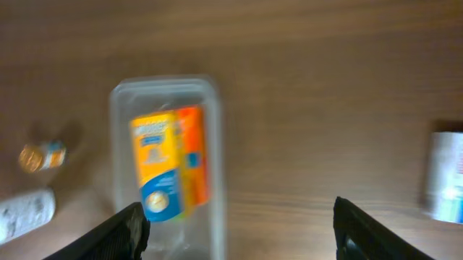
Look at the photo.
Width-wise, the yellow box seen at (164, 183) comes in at 6 cm.
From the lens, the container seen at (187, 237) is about 39 cm away.
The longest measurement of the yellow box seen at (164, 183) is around 14 cm.
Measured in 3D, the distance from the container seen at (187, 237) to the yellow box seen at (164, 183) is 14 cm.
